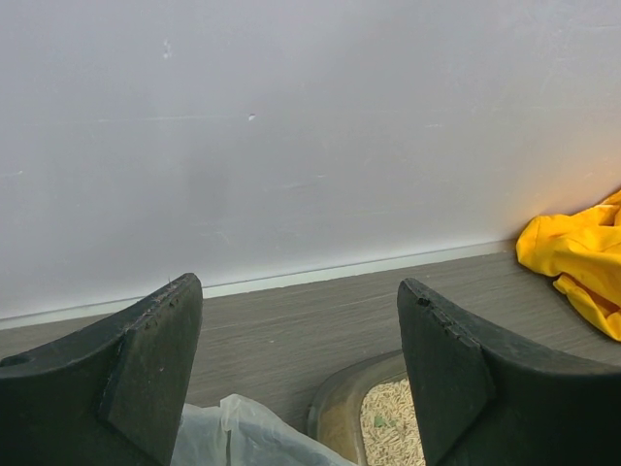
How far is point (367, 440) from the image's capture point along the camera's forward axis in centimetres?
40.5

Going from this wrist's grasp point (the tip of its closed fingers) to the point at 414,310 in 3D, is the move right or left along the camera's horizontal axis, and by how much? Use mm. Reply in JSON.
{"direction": "right", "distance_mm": 35}

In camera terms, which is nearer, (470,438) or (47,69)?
(470,438)

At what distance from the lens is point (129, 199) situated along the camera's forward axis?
1.282 feet

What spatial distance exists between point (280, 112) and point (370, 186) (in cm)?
15.5

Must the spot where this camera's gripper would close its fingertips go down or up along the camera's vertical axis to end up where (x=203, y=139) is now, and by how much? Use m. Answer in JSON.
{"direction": "up", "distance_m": 0.101}

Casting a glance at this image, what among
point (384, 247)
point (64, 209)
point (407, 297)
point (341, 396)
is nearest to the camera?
point (407, 297)

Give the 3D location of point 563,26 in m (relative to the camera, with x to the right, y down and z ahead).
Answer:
(0.241, -0.197, 0.400)

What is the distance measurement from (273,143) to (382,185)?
0.15 m

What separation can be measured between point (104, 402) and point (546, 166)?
61.4cm

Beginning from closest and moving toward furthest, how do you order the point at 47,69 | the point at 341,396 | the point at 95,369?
the point at 95,369, the point at 47,69, the point at 341,396

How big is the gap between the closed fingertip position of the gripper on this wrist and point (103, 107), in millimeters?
258

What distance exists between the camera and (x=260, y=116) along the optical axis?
370 mm

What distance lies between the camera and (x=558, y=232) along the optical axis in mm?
616

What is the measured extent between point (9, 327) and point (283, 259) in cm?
31.1

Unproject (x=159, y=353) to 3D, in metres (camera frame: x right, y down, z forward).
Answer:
(-0.038, 0.031, 0.106)

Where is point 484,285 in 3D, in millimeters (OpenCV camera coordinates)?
(246, 75, 592)

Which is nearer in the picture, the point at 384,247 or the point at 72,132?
the point at 72,132

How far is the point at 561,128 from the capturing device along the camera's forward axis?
0.51 m

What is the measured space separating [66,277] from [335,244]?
1.019 ft

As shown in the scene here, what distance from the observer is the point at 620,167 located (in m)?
0.62

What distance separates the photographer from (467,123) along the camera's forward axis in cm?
45.8

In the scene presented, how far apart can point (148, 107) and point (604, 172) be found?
635 mm

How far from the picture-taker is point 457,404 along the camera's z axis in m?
0.09

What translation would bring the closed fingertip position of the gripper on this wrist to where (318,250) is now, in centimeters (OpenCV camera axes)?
(1.5, 0.4, 39.5)

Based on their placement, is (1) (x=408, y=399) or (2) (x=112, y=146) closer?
(2) (x=112, y=146)

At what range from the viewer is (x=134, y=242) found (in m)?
0.43
